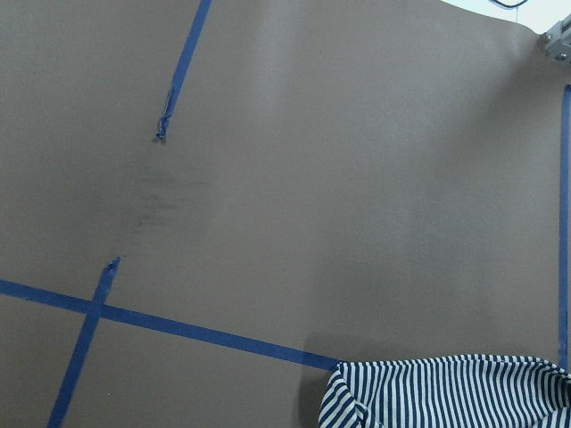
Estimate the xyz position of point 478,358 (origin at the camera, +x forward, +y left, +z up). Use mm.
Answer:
(354, -165, -122)

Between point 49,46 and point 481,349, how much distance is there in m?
0.463

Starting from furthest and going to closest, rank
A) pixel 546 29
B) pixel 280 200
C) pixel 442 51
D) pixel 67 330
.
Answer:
pixel 546 29, pixel 442 51, pixel 280 200, pixel 67 330

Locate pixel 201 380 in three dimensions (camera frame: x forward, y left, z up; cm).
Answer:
(31.5, 6.4, -12.4)

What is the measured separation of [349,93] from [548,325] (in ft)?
0.932

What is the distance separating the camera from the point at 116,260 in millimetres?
327

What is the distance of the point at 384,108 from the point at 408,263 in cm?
15.4

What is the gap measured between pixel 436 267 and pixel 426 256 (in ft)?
0.044

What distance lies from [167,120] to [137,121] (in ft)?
0.081

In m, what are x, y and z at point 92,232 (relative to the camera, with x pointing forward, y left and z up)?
(0.329, 0.154, -0.013)

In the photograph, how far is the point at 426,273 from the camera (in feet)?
1.215

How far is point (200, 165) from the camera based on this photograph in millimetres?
360

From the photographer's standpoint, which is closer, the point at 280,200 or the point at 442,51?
the point at 280,200

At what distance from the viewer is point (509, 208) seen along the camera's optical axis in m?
0.404

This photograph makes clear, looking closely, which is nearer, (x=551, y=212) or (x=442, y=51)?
(x=551, y=212)

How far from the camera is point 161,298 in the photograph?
1.067ft

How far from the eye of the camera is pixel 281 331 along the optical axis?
335 mm

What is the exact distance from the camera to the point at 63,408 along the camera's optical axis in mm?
293

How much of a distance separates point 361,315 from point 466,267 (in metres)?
0.111

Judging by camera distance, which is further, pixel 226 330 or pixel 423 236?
pixel 423 236

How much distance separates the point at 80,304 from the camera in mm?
314

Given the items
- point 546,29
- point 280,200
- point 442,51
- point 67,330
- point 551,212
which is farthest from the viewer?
point 546,29

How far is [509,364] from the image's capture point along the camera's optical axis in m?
0.352
